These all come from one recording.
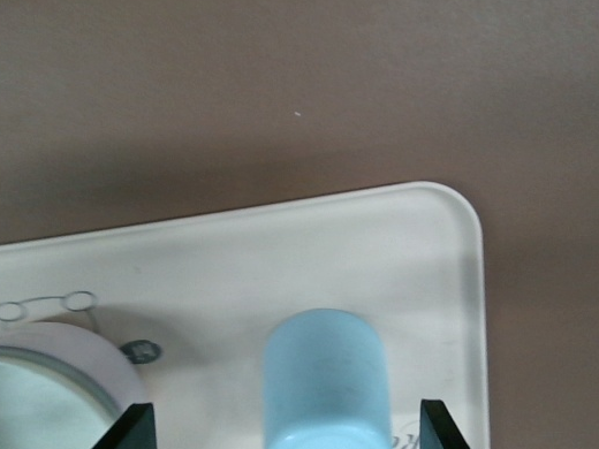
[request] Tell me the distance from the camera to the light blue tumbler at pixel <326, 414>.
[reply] around 7.2 inches
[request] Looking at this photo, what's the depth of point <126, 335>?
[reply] around 10.2 inches
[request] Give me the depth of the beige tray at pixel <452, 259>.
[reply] around 9.7 inches
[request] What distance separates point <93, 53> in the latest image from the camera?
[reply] around 8.7 inches
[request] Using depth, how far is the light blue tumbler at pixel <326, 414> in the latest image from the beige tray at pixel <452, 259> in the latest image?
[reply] around 4.5 inches
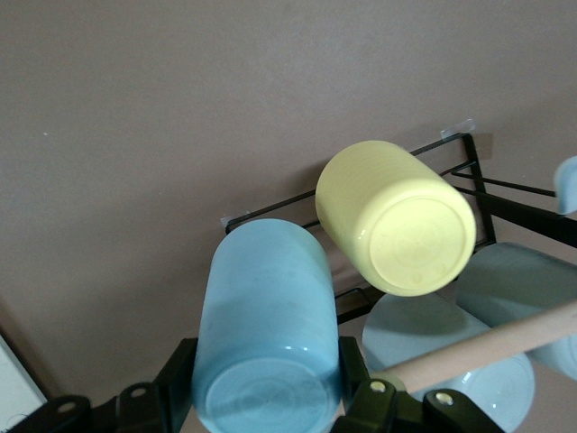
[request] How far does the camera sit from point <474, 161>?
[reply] around 12.3 inches
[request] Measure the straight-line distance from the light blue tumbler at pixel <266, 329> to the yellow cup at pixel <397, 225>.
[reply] around 2.8 inches
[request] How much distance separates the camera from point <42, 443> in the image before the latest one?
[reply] around 10.2 inches
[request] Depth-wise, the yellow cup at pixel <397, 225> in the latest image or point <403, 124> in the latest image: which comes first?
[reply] the yellow cup at pixel <397, 225> in the latest image
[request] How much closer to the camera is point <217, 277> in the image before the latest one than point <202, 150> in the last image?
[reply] 1.8 inches
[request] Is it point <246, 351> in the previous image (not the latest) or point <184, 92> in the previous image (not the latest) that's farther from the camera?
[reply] point <246, 351> in the previous image (not the latest)
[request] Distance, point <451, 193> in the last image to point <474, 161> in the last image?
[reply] around 7.5 inches
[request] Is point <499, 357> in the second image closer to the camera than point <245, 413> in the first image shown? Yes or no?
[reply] yes
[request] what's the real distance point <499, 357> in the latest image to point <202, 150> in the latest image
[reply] around 9.9 inches
